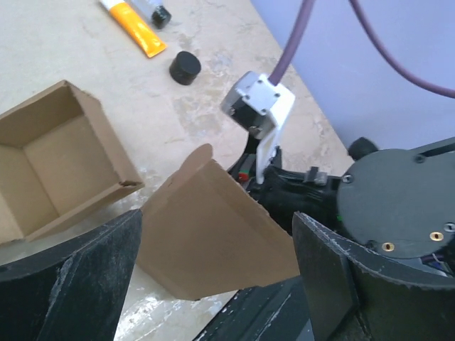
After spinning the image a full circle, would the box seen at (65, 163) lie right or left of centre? left
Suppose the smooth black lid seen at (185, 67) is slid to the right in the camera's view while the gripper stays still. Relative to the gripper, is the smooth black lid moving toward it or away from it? toward it
